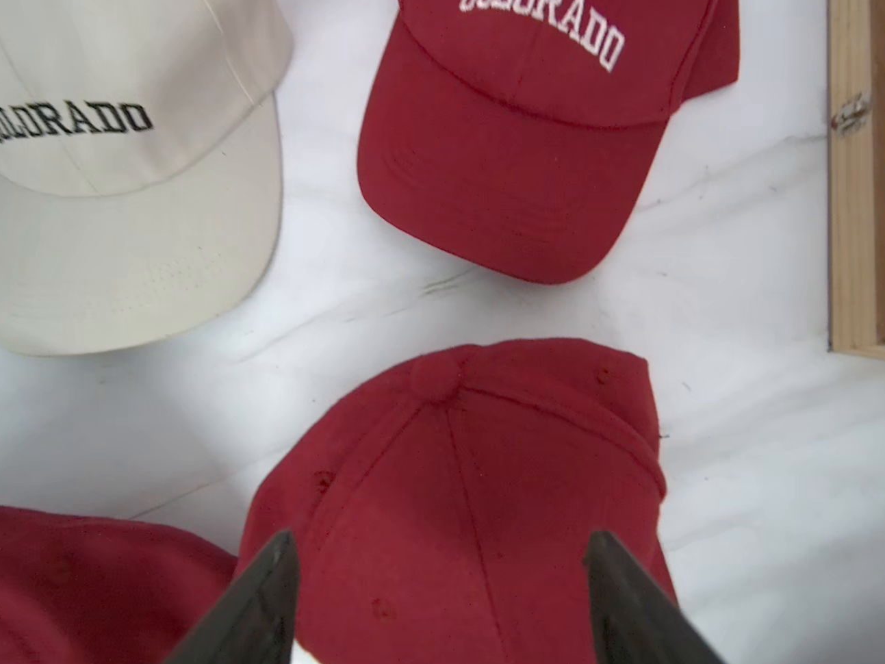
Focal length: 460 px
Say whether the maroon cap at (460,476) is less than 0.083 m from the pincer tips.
Yes.
